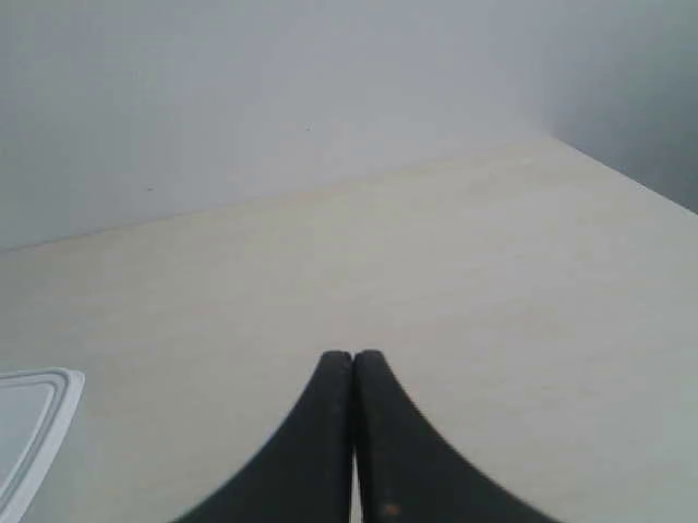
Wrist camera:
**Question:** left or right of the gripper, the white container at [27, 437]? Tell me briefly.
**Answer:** The white container at [27, 437]? left.

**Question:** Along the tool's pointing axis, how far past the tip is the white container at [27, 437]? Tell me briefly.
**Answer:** Still 19.0cm.

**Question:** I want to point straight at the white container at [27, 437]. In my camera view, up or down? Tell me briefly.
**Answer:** Down in the wrist-cam view.

